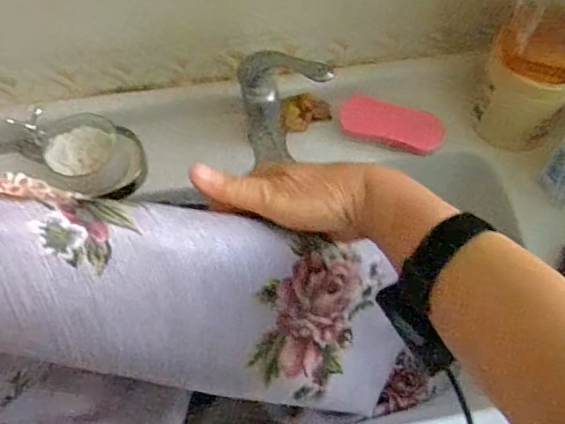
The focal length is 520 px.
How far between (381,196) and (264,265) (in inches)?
3.37

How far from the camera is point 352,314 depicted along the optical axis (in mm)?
444

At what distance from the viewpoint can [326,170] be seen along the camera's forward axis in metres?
0.335

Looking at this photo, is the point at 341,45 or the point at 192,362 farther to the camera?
the point at 341,45

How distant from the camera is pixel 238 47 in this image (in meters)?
0.654

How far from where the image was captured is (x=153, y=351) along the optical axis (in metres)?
0.300

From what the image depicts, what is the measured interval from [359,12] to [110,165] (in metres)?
0.346

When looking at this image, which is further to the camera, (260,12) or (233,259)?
(260,12)

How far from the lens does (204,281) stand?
30.3 cm

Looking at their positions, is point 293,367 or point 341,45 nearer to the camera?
point 293,367

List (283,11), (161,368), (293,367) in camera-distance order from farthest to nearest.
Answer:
1. (283,11)
2. (293,367)
3. (161,368)

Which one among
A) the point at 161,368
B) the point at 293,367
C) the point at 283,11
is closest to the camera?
the point at 161,368

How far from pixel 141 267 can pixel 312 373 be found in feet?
0.659

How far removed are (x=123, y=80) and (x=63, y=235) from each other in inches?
18.09

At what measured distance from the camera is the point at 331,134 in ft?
2.213

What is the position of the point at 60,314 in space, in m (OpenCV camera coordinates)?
(-0.102, 0.048, 0.253)

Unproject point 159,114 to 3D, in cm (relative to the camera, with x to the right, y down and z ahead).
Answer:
(-15.2, -12.2, 68.4)

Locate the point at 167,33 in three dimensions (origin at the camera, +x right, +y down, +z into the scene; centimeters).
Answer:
(-13.2, -20.9, 64.1)

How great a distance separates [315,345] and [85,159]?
14.96 inches

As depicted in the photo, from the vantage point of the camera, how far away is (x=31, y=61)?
0.632 meters

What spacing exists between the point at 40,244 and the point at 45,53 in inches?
18.48

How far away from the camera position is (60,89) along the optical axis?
650 mm

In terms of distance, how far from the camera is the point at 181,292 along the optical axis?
0.294 meters
